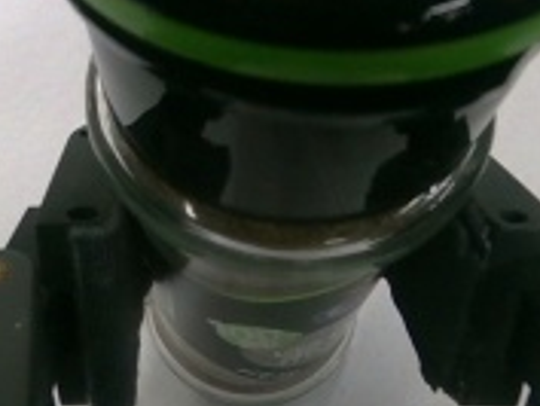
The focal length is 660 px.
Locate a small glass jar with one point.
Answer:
(270, 230)

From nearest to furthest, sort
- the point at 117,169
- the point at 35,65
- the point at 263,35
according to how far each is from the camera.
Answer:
1. the point at 263,35
2. the point at 117,169
3. the point at 35,65

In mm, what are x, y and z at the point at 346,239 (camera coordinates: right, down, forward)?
(7, 3, 61)

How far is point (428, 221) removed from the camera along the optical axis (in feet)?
0.21

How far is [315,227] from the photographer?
0.200 feet

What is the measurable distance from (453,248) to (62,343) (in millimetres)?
44

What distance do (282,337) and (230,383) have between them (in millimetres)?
27

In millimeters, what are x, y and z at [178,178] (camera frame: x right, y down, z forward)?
(-8, -2, 60)

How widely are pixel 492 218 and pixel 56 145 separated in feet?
0.36

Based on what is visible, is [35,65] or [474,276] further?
[35,65]

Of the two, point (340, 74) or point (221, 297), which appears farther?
point (221, 297)

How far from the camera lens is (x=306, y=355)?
0.321 ft

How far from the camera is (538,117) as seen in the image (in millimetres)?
167

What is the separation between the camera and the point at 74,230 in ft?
0.22

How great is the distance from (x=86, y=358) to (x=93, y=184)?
0.065 ft

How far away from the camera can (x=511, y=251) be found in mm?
69

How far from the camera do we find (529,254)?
0.07 meters

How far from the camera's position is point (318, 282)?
68mm
